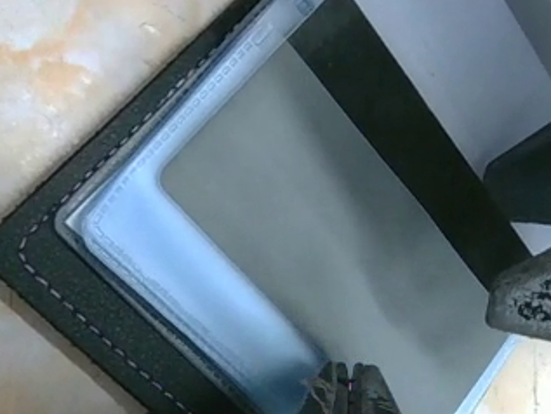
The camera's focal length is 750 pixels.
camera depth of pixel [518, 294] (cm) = 13.4
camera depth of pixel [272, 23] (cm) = 15.0
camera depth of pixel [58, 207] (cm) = 12.7
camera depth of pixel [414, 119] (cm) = 16.5
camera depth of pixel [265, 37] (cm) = 14.9
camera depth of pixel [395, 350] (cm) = 15.9
